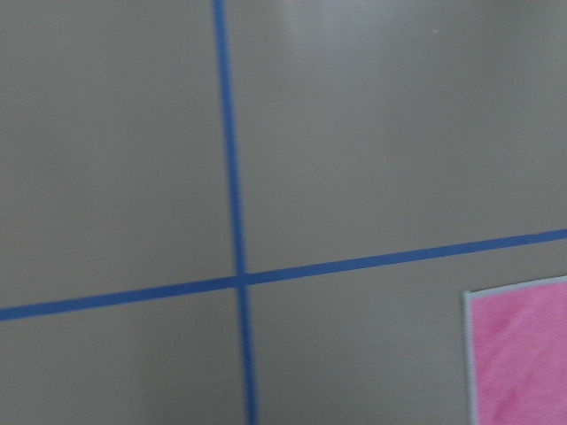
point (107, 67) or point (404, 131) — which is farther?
point (404, 131)

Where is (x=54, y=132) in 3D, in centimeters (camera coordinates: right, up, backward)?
(-19.0, 6.8, -34.0)

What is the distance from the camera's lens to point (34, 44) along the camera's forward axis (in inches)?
13.29

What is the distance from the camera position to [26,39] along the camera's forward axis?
0.336 m

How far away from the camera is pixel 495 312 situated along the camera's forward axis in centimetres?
41.6

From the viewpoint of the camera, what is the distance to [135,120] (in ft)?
1.154

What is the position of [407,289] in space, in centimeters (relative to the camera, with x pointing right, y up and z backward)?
(12.0, -7.4, -39.9)

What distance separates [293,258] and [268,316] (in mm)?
57

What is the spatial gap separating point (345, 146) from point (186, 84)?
6.06 inches

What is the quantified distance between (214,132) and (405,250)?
21.2 centimetres

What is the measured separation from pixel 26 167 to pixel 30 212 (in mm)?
36

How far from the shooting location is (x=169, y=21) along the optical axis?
35.9 cm

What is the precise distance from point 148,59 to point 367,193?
0.754 ft

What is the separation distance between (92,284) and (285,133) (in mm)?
212

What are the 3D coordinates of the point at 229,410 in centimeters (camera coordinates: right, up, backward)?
(-4.8, -17.4, -36.5)

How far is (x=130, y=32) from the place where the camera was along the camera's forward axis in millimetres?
352

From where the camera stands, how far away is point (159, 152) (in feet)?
1.166

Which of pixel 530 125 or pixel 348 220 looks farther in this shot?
pixel 530 125

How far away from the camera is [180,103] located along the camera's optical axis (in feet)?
1.179

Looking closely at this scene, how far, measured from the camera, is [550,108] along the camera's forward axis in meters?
0.432

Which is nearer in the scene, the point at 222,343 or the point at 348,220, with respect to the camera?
the point at 222,343
